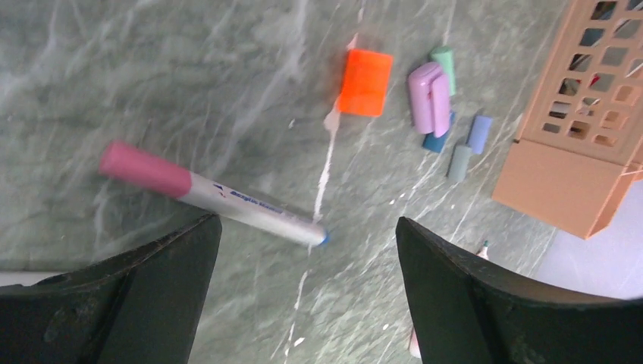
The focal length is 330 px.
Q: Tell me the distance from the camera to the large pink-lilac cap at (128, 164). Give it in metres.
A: The large pink-lilac cap at (128, 164) sits 0.118 m from the camera.
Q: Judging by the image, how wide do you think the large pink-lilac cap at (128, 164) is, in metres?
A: The width of the large pink-lilac cap at (128, 164) is 0.013 m.
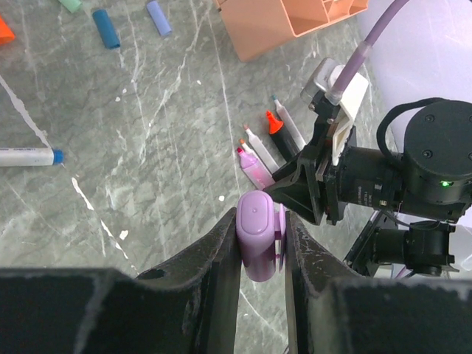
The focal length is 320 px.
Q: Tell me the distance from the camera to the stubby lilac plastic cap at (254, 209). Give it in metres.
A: The stubby lilac plastic cap at (254, 209) sits 0.118 m from the camera.
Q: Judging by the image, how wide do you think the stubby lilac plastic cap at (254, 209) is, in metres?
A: The width of the stubby lilac plastic cap at (254, 209) is 0.014 m.
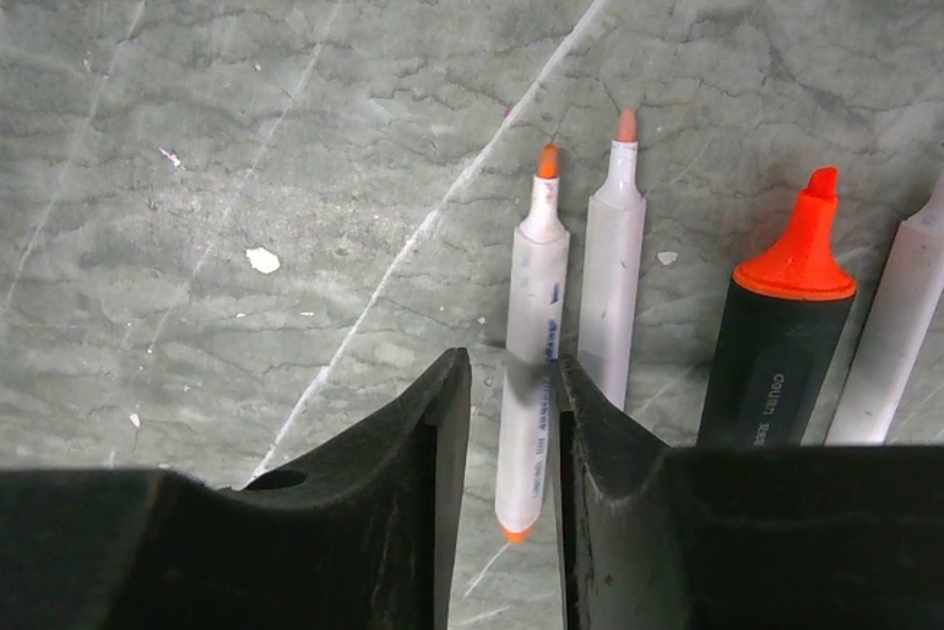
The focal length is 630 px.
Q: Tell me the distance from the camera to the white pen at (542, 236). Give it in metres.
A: The white pen at (542, 236) sits 0.139 m from the camera.
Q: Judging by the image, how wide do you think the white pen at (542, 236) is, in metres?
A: The width of the white pen at (542, 236) is 0.012 m.
